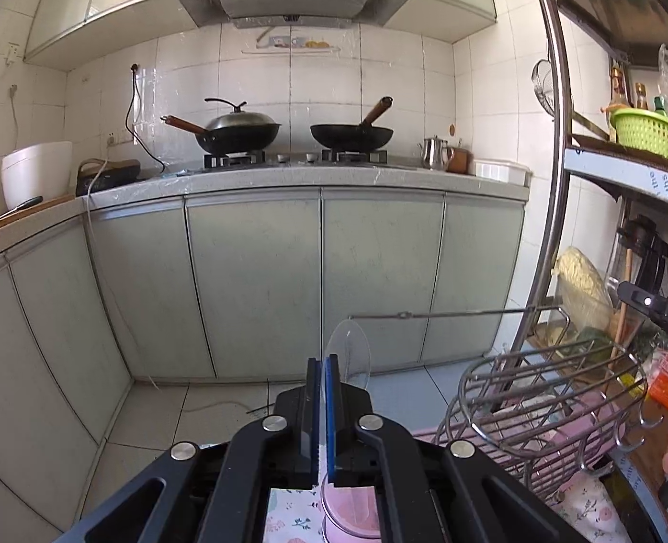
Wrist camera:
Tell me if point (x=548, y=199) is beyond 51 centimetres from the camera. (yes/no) yes
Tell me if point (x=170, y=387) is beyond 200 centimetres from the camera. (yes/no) no
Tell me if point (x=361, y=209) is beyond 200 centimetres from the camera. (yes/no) no
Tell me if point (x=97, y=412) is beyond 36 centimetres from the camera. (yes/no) yes
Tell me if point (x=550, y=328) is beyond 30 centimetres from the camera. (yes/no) yes
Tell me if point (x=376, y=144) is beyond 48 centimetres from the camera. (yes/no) yes
